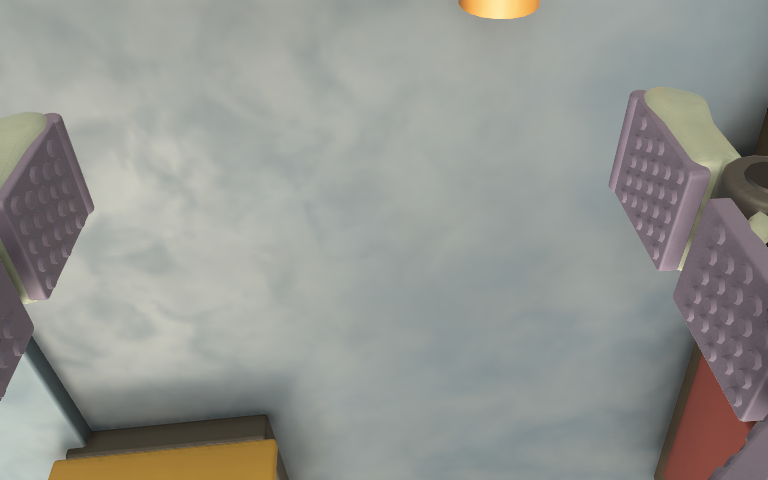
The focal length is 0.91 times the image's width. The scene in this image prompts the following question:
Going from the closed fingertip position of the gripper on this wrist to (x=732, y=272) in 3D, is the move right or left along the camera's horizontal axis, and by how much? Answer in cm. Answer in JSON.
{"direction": "right", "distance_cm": 5.7}

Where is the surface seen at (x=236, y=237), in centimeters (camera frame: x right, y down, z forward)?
(-5.8, -0.1, 27.6)

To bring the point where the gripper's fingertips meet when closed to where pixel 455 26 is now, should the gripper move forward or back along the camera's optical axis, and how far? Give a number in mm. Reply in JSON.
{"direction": "forward", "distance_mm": 85}

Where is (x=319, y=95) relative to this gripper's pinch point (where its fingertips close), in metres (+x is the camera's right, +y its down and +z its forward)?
(-0.016, -0.031, 0.099)

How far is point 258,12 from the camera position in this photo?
21.8 centimetres

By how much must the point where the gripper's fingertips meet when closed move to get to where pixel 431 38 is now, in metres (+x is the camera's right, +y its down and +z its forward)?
(0.022, -0.047, 0.088)

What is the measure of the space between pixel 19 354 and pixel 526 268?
22.0cm

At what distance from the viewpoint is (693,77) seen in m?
0.241

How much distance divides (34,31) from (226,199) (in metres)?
0.084

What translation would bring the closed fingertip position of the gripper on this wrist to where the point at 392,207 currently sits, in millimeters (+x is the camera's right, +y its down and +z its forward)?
(10, 6, 132)

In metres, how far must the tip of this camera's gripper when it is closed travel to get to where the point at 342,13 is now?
0.097

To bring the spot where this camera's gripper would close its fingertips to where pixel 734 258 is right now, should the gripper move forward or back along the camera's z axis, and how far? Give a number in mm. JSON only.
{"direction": "back", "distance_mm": 38}

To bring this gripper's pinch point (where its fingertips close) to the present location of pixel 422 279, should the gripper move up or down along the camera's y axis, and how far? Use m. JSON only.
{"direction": "down", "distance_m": 0.035}

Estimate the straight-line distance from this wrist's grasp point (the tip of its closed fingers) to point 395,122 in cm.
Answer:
11.0

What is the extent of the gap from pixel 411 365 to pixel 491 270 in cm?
6.9

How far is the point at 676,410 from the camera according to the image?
14.36 inches

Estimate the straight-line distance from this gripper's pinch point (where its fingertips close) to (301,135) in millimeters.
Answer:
113

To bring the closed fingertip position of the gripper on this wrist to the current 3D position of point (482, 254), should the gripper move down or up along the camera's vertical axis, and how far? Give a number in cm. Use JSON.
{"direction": "down", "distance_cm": 2.4}

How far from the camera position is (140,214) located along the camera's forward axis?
0.874 feet

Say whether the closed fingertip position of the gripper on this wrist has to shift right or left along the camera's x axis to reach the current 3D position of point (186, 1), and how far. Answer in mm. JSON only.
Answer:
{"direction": "left", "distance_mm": 54}
